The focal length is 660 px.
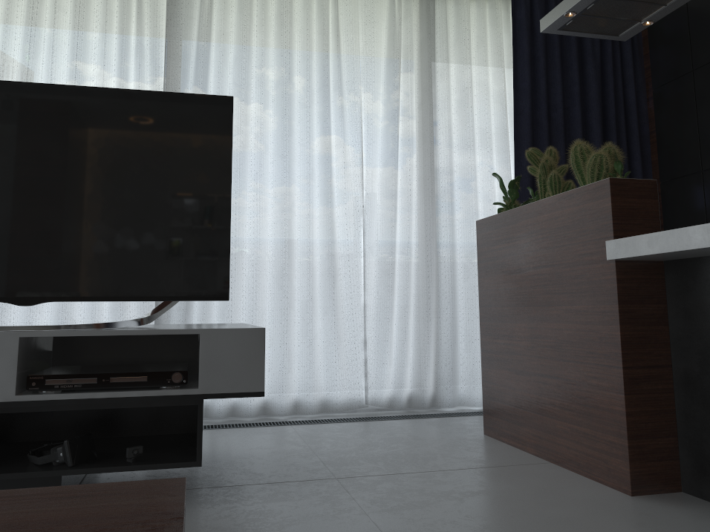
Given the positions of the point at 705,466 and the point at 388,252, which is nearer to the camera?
the point at 705,466

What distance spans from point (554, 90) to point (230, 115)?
249cm

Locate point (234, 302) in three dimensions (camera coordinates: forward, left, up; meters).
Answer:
(3.47, 0.63, -0.19)

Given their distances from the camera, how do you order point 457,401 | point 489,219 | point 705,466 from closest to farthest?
1. point 705,466
2. point 489,219
3. point 457,401

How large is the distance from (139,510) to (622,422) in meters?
1.68

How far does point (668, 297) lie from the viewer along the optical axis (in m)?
2.07

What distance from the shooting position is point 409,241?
147 inches

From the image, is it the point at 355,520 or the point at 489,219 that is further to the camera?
the point at 489,219

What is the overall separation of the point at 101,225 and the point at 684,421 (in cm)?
191

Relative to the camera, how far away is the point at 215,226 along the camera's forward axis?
219 centimetres

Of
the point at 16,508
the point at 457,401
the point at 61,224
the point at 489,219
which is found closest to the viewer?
the point at 16,508

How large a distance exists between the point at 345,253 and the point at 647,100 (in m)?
2.23

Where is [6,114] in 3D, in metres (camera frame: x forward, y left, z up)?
(2.06, 1.11, 0.48)

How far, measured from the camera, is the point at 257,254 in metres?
3.53

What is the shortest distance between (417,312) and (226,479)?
1.75m

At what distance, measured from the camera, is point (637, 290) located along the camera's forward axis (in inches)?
81.1

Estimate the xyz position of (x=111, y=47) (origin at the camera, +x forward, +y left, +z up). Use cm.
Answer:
(347, 132, 118)

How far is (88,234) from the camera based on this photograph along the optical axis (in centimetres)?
210

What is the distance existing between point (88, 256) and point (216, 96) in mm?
675

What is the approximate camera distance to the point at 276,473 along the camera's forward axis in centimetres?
234

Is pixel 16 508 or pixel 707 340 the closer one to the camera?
pixel 16 508

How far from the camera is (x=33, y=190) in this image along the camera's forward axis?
2065mm

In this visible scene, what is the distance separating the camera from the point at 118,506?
29.6 inches
